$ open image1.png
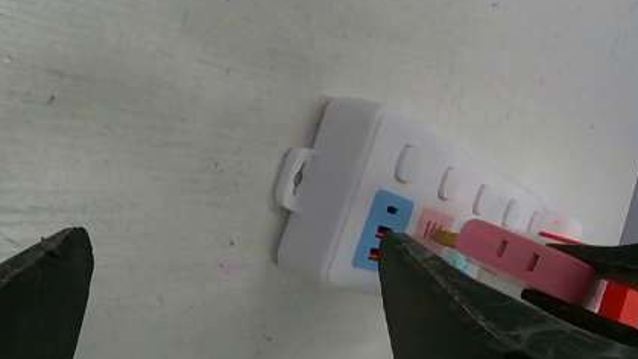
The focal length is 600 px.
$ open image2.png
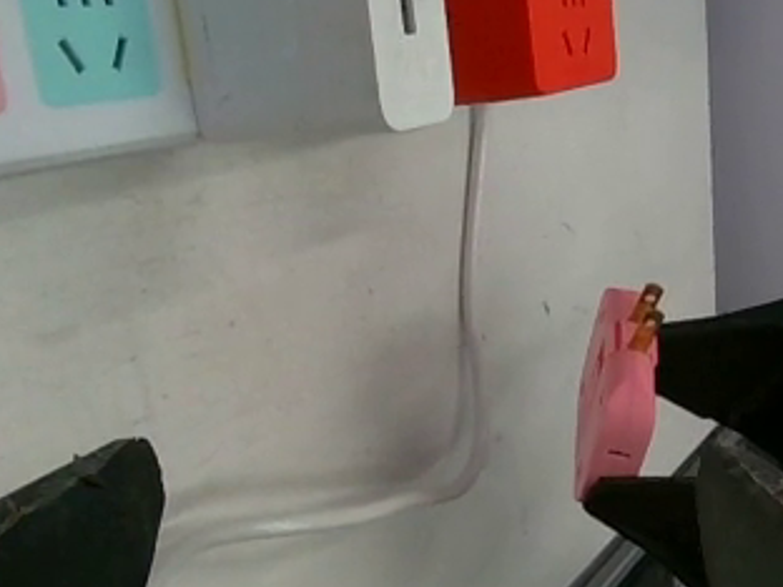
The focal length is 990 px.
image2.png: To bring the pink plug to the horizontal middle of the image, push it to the left.
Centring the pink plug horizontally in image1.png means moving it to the left.
